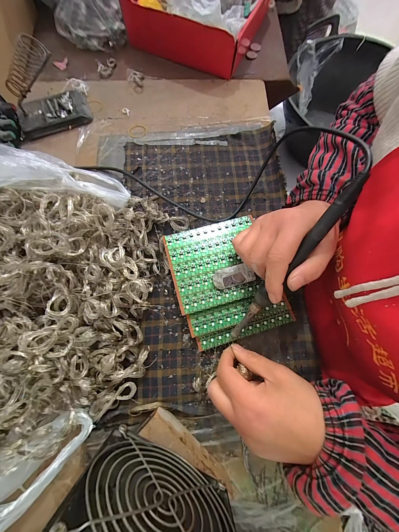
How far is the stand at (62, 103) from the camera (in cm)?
32.5
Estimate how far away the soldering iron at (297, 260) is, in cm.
20.9
